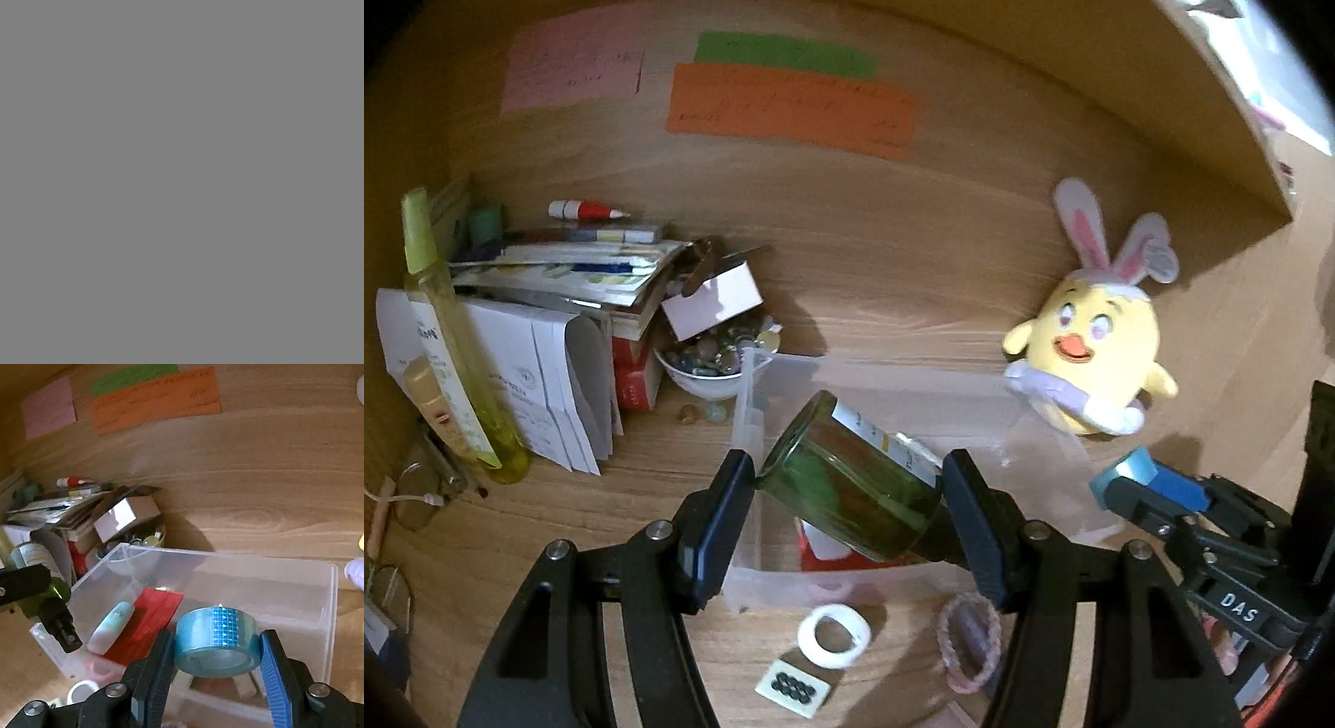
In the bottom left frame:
Measured from the camera, the closer of the blue tape roll seen at (x=216, y=641) and the pale tube seen at (x=109, y=626) is the blue tape roll.
The real-world width of the blue tape roll seen at (x=216, y=641) is close to 4 centimetres.
